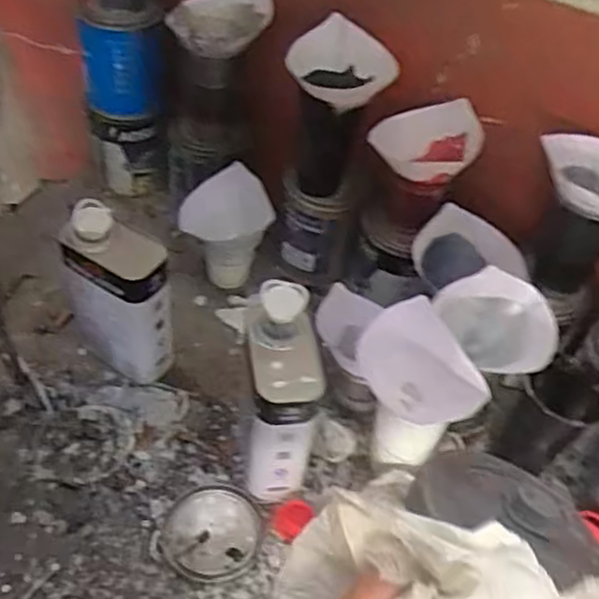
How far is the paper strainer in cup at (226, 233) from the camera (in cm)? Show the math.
Opposite edges: (194, 189), (247, 279)
Actual size ≈ 13.3 cm
Size in the image = √((247 - 194)² + (279 - 189)²) = 104 px
Focal length ≈ 730 px
Distance = focal length × actual size / size in the image = 730 × 13.3 / 104 = 93.4 cm
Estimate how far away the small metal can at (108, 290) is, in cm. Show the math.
Opposite edges: (108, 206), (120, 374)
Actual size ≈ 18.1 cm
Size in the image = √((120 - 108)² + (374 - 206)²) = 168 px
Distance = focal length × actual size / size in the image = 730 × 18.1 / 168 = 78.6 cm
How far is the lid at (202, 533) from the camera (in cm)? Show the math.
Opposite edges: (155, 536), (262, 536)
Actual size ≈ 10.6 cm
Size in the image = 262 - 155 = 107 px
Distance = focal length × actual size / size in the image = 730 × 10.6 / 107 = 72.3 cm
